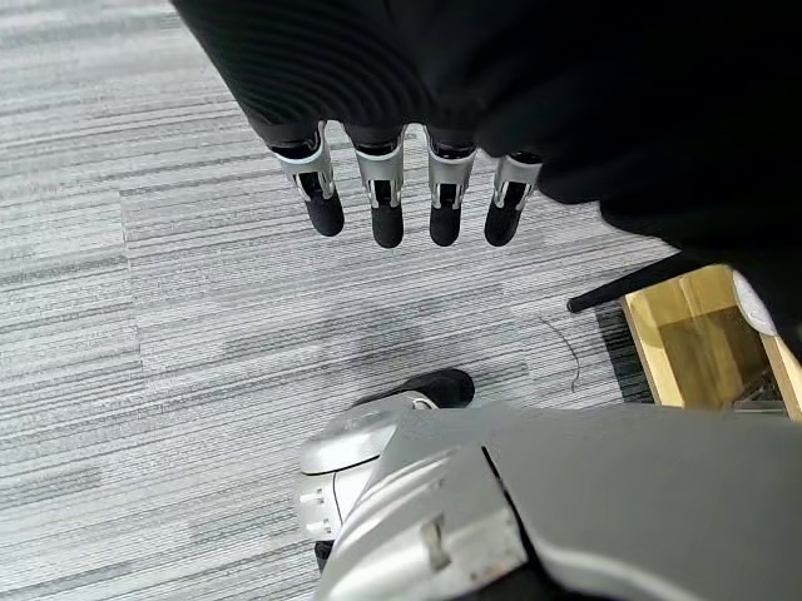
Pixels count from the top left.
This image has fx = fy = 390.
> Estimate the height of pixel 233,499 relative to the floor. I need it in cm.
0.0
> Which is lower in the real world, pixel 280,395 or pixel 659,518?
pixel 280,395
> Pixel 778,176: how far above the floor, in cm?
56.1
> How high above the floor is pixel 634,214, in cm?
54.7
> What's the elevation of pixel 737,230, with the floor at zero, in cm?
55.4
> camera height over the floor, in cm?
60.3
